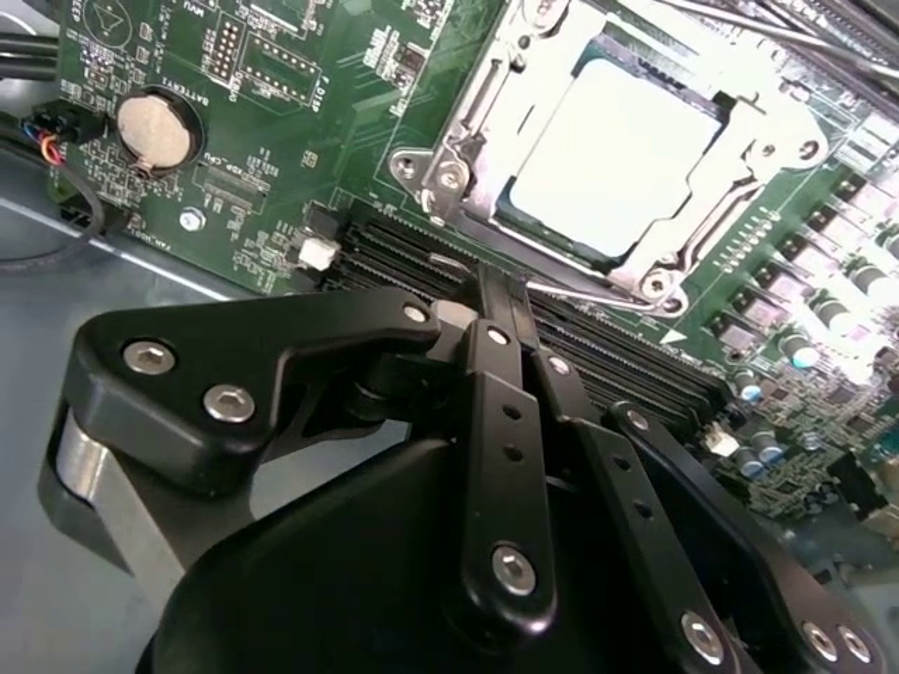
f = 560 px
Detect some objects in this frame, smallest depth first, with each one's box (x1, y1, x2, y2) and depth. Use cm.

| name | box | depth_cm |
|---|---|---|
| silver CPU processor | [389, 0, 829, 317] | 14.3 |
| black cable | [0, 128, 105, 275] | 14.9 |
| green motherboard | [60, 0, 899, 517] | 15.1 |
| cylindrical capacitor | [850, 264, 899, 306] | 16.0 |
| black cable | [0, 56, 58, 81] | 16.0 |
| cylindrical capacitor | [815, 299, 857, 336] | 16.7 |
| cylindrical capacitor | [780, 333, 820, 369] | 17.5 |
| cylindrical capacitor | [733, 369, 761, 403] | 18.5 |
| black memory slot | [322, 206, 726, 435] | 19.0 |
| cylindrical capacitor | [752, 431, 785, 465] | 19.9 |
| cylindrical capacitor | [799, 431, 823, 452] | 20.2 |
| cylindrical capacitor | [732, 448, 764, 480] | 20.4 |
| cylindrical capacitor | [818, 482, 840, 505] | 21.3 |
| cylindrical capacitor | [802, 491, 823, 515] | 21.8 |

